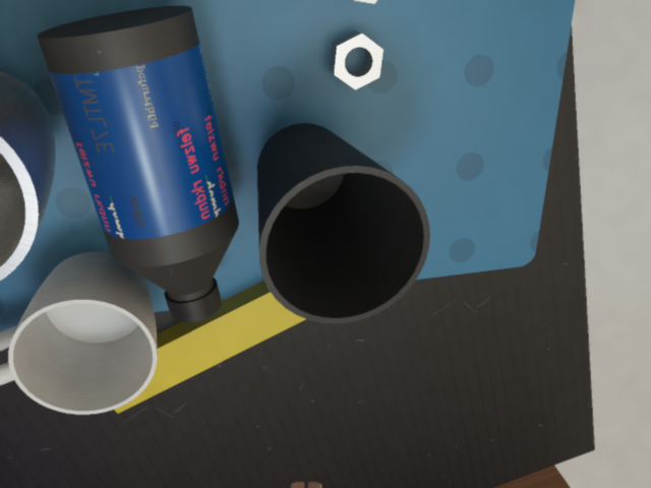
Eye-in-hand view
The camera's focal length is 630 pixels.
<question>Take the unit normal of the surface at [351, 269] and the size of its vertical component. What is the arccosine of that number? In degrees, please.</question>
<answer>Approx. 83 deg</answer>
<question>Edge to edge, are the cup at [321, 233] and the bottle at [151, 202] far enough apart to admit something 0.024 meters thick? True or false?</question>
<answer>False</answer>
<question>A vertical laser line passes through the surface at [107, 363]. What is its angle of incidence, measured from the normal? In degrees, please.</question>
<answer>Approx. 84 deg</answer>
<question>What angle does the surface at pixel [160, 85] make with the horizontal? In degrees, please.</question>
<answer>Approx. 24 deg</answer>
